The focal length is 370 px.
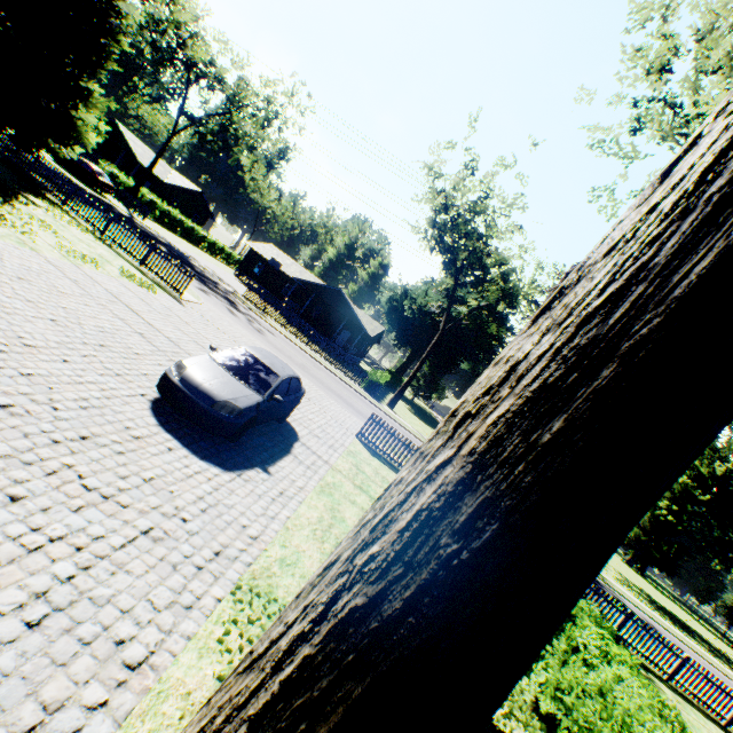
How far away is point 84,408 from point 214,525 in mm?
2774

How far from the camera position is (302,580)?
557 centimetres

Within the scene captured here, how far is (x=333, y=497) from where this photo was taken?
29.0ft

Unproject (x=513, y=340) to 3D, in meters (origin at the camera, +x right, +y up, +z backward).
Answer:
(0.65, 0.11, -1.61)

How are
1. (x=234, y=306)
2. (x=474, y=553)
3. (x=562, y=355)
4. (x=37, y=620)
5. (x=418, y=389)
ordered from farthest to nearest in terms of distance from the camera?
(x=418, y=389)
(x=234, y=306)
(x=37, y=620)
(x=562, y=355)
(x=474, y=553)

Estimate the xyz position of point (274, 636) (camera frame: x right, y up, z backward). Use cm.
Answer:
(-41, -120, -163)

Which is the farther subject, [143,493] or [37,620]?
[143,493]

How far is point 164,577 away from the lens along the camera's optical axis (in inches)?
161

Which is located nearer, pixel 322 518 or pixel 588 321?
pixel 588 321

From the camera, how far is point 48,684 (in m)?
2.73

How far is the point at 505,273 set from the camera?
3250cm

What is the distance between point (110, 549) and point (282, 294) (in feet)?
156

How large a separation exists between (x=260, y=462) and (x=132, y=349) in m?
4.14

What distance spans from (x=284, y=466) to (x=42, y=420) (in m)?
4.65

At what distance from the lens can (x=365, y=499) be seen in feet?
33.0

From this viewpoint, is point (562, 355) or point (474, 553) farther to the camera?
point (562, 355)

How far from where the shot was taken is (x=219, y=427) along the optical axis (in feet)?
23.4

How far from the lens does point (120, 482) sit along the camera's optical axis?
4891 mm

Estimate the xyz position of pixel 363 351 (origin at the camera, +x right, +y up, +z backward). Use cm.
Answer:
(-41, 223, -5297)

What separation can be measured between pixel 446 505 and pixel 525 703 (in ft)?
26.3

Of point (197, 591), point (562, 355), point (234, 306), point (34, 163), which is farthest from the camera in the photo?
point (234, 306)

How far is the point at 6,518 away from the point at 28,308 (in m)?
5.50

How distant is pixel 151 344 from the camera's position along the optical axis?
9.77m
